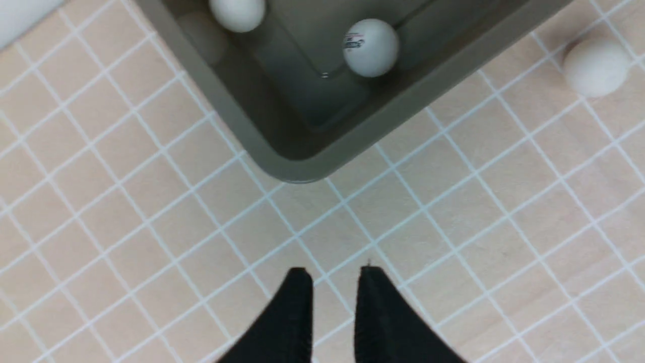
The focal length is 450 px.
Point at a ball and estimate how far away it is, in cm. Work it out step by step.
Location: (370, 44)
Edges: (343, 48), (398, 48)
Size in the image = 398 − 343 = 55 px
Actual size ≈ 3.9 cm
Depth = focal length × actual size ÷ size in the image = 450 × 3.9 ÷ 55 = 31.9 cm
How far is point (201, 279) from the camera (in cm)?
37.2
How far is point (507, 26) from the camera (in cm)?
25.4
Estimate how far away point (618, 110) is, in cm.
33.5
